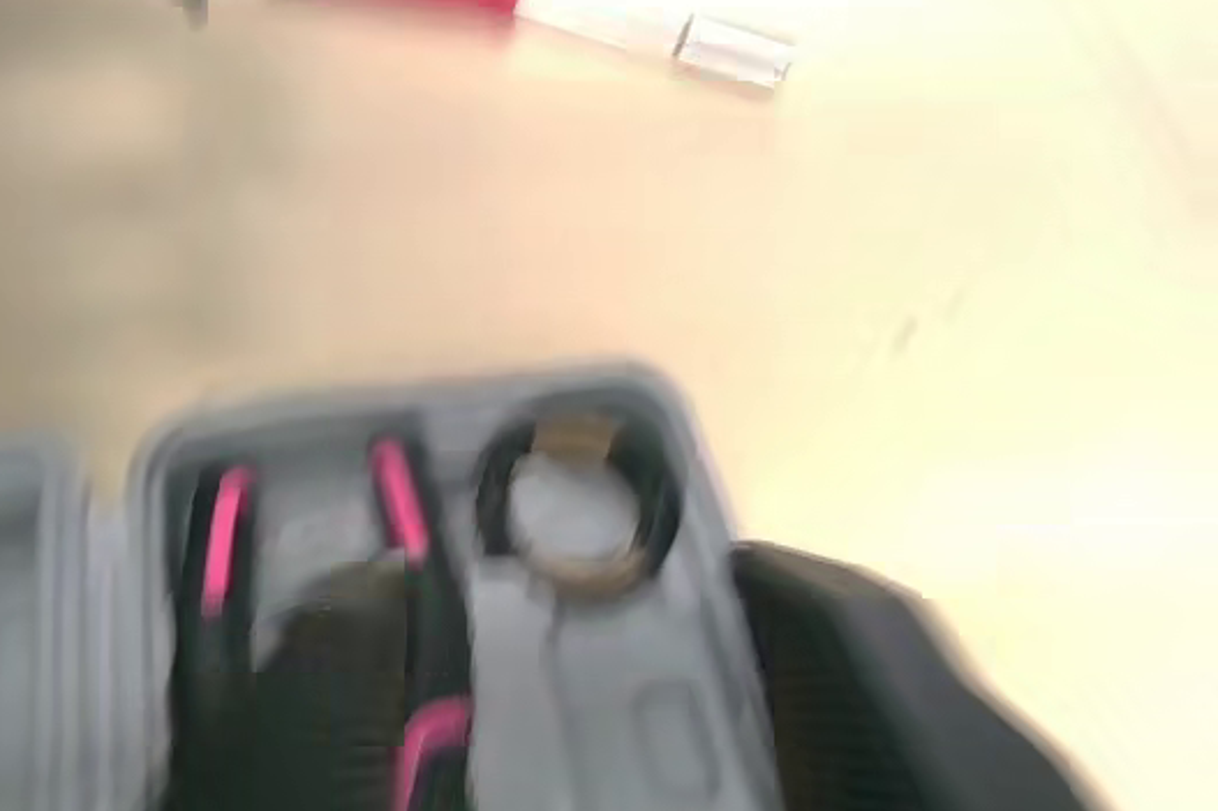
Query: Tell me if the black tape roll located at (574,440) is wider than 3.8 inches. True or false?
Result: false
Query: Quick one: depth of the black tape roll located at (574,440)? In inches, please.
Result: 8.0
